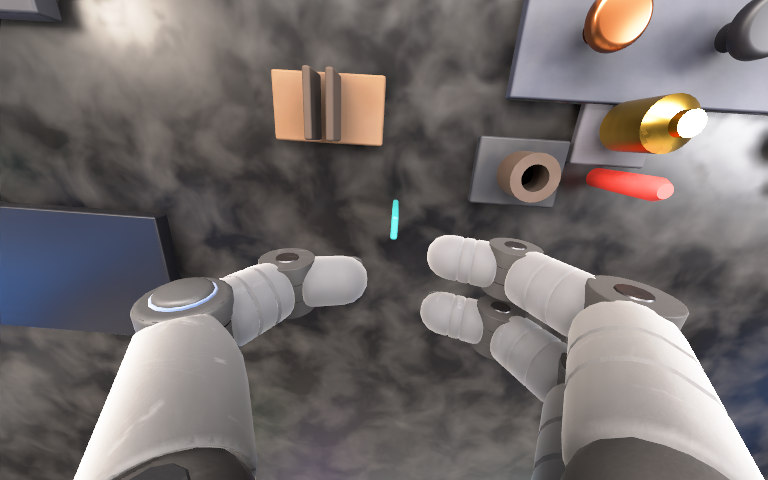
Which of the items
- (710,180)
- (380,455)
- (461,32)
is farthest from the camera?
(380,455)

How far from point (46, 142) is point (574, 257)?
49.9cm

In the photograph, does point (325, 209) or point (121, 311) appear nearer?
point (325, 209)

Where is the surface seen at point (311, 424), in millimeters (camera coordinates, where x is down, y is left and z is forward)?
(241, 95, 361)

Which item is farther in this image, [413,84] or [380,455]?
[380,455]

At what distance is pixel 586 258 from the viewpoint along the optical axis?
0.263 metres

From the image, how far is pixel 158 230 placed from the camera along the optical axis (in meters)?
0.259

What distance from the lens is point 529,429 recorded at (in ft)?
1.131

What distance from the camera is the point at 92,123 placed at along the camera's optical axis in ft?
0.795

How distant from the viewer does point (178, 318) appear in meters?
0.077

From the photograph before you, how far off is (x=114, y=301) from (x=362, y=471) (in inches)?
14.82

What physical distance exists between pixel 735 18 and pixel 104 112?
46.7 centimetres

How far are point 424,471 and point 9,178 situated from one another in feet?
1.883

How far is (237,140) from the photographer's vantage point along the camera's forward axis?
241 millimetres

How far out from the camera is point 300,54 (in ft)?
0.710

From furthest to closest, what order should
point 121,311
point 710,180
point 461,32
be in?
point 121,311
point 710,180
point 461,32

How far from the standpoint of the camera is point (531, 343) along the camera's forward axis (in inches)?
4.18

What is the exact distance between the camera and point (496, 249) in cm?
11.2

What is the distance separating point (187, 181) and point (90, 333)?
242 millimetres

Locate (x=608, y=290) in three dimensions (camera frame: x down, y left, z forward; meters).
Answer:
(0.015, -0.067, 0.082)

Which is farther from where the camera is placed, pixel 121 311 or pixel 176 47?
pixel 121 311

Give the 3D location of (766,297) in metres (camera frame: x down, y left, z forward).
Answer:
(0.056, -0.371, 0.268)

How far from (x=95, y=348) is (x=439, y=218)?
434 mm
